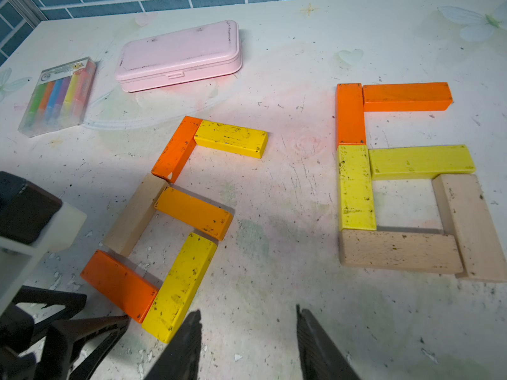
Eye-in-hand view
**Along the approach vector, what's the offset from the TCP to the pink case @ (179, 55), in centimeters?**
approximately 31.6cm

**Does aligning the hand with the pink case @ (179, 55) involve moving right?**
no

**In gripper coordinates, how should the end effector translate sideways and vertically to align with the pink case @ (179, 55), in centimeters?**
10.0cm left / 12.2cm up

